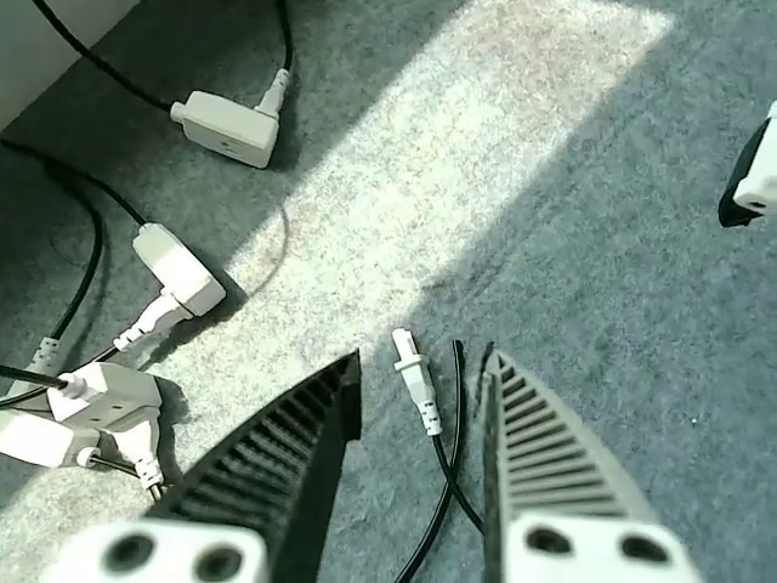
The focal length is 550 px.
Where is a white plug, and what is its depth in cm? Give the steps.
Pixel: (233, 130)
Opposite edges: (192, 92), (277, 120)
Size in the image = √((277 − 192)² + (120 − 92)²) = 89 px
Physical size ≈ 4.7 cm
Depth = focal length × physical size ÷ size in the image = 550 × 4.7 ÷ 89 = 29.0 cm
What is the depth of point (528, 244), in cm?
29.2
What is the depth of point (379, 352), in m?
0.29
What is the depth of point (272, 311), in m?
0.30
